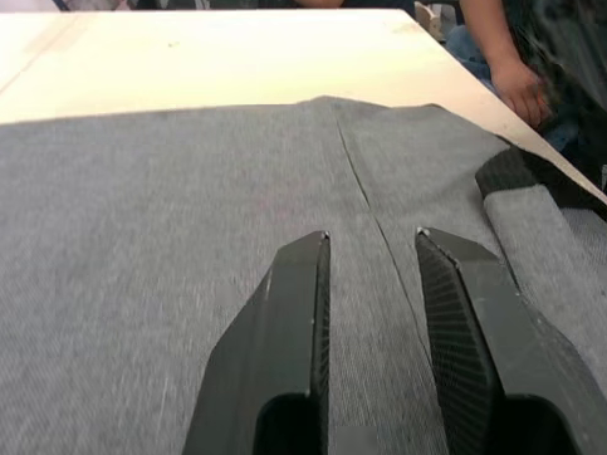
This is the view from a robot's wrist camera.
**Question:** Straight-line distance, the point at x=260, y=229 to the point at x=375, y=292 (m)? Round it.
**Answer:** 0.06 m

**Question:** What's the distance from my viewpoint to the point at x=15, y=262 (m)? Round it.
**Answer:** 0.18 m

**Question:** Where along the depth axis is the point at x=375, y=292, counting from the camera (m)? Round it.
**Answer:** 0.15 m

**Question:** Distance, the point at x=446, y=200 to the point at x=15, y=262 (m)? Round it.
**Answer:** 0.16 m

